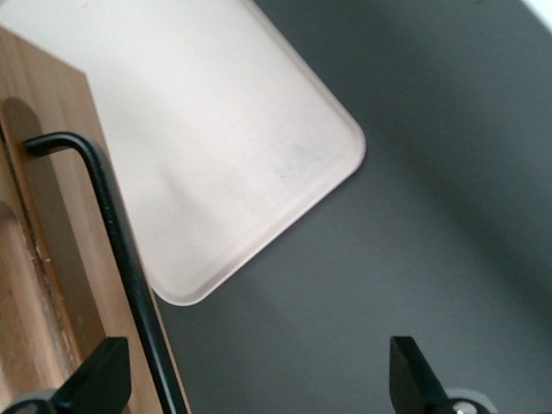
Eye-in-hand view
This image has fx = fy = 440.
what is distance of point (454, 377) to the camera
47.0 centimeters
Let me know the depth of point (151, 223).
47.1 centimeters
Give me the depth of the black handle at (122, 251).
19.8 centimeters
